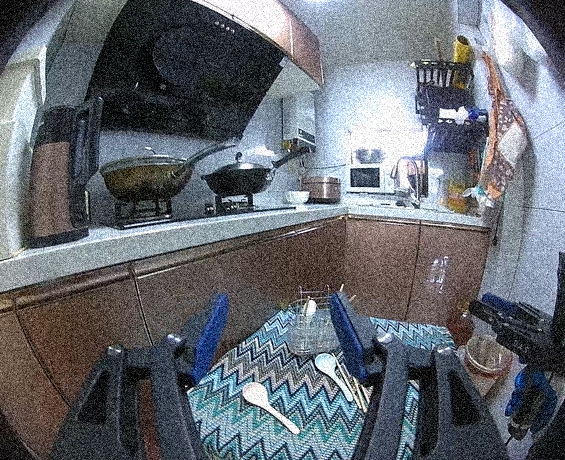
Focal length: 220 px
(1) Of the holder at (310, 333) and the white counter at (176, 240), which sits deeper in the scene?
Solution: The holder.
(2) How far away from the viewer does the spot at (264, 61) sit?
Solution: 0.803 metres.
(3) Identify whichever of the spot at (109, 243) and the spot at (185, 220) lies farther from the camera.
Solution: The spot at (185, 220).
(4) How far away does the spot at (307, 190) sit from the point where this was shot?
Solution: 1.667 metres.
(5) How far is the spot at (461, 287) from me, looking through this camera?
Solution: 0.890 metres.
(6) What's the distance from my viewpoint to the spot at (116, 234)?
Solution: 0.316 metres.
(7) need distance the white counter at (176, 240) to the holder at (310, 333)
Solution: 0.368 metres.
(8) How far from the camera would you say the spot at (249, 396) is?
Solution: 0.348 metres.
